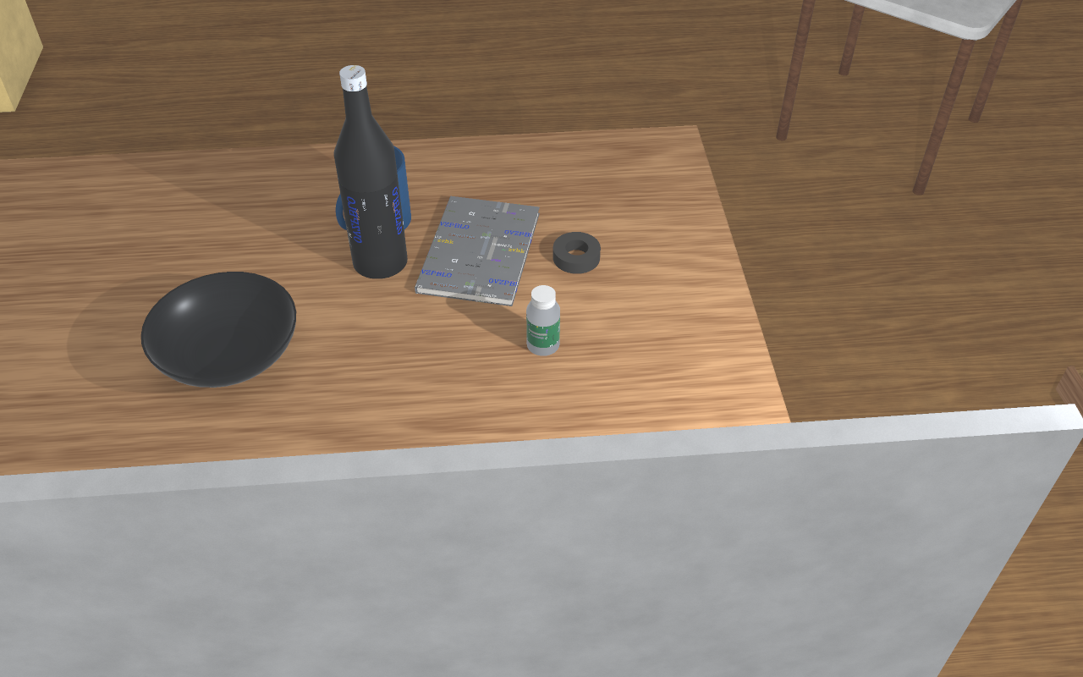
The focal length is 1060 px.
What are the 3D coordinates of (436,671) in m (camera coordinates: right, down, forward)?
(-0.083, 0.262, 0.830)

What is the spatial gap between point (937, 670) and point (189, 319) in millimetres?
969

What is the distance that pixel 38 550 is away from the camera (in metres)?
0.664

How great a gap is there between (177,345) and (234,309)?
88mm

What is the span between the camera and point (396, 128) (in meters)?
2.810

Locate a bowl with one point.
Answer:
[219,328]

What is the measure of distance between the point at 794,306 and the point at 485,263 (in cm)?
111.3

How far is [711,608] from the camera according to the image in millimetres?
795

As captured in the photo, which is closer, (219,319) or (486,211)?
(219,319)

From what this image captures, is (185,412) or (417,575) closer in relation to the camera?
(417,575)

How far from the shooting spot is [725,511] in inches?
27.53

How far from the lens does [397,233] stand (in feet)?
4.607

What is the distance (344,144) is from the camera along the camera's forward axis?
130.0 cm

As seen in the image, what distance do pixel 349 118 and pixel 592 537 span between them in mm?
748

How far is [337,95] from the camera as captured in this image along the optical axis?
291.5 cm

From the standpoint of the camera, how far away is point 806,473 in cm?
67.5

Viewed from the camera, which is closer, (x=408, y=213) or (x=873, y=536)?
(x=873, y=536)

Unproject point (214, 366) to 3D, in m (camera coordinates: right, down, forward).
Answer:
(-0.411, 0.036, 1.325)
